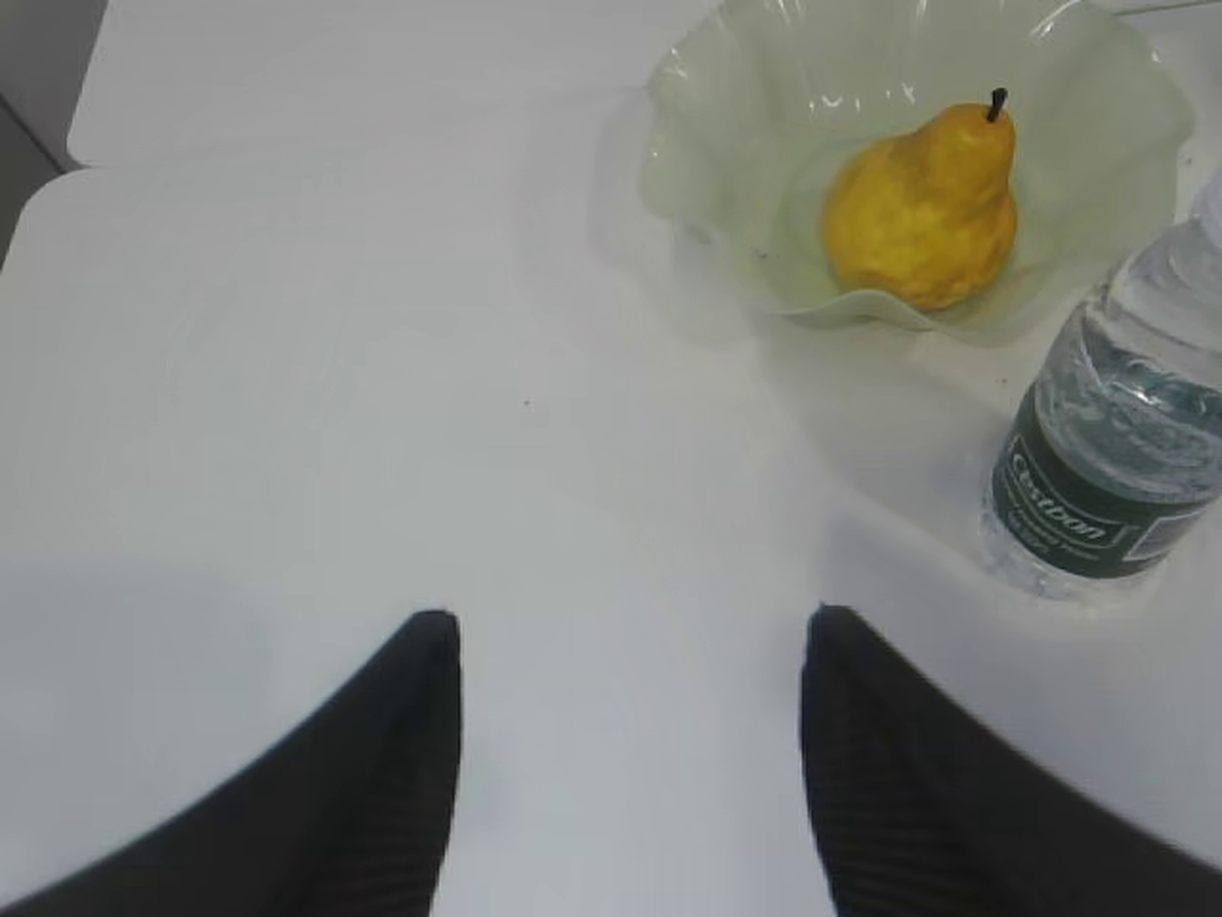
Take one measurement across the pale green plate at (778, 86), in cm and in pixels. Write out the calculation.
Actual size: about 20.7 cm
Edges: (642, 171), (1175, 171)
Size in the image = 1175 - 642 = 533 px
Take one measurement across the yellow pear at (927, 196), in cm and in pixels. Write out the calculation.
Actual size: about 6.6 cm
Edges: (899, 138), (973, 291)
Size in the image = sqrt((973 - 899)^2 + (291 - 138)^2) = 170 px
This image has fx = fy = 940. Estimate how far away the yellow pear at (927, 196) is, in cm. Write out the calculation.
Depth = focal length * actual size / size in the image = 940 * 6.6 / 170 = 36.5 cm
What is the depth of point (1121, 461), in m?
0.249
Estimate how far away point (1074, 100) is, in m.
0.416
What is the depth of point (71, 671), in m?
0.356
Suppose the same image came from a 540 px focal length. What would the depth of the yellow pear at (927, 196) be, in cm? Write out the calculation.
Depth = focal length * actual size / size in the image = 540 * 6.6 / 170 = 21.0 cm
